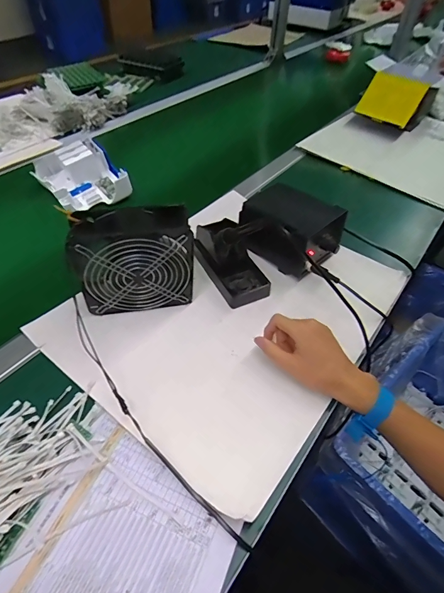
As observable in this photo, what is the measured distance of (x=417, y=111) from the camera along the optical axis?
87.7 centimetres

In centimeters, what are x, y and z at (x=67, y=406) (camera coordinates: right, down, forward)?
(-18.4, 13.1, 42.7)

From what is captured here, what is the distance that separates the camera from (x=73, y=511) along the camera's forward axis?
1.177 feet

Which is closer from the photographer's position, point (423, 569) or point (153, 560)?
point (153, 560)

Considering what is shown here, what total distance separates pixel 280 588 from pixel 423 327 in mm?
532

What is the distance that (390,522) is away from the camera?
0.52 meters

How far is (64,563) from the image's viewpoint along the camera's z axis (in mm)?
333

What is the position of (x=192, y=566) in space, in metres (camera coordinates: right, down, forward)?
(-0.028, 0.254, 0.338)

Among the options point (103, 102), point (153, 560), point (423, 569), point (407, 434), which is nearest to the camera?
point (153, 560)

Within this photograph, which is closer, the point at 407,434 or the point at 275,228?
the point at 407,434

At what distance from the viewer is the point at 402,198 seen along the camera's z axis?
749mm

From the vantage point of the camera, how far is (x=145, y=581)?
32.9 cm

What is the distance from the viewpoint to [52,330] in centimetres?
49.3

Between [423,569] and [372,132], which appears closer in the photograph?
[423,569]

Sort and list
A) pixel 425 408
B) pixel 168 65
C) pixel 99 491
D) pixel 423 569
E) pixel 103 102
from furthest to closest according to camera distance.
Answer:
pixel 168 65 → pixel 103 102 → pixel 425 408 → pixel 423 569 → pixel 99 491

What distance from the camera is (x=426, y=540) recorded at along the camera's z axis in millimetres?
495

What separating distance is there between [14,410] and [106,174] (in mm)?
502

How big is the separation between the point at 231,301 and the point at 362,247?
0.26 m

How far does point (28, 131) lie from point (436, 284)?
125.4cm

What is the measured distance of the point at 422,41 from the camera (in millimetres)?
1334

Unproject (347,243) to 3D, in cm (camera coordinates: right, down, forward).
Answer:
(22.2, -9.4, 63.6)

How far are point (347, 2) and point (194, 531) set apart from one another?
1.97 m

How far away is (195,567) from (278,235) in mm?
429
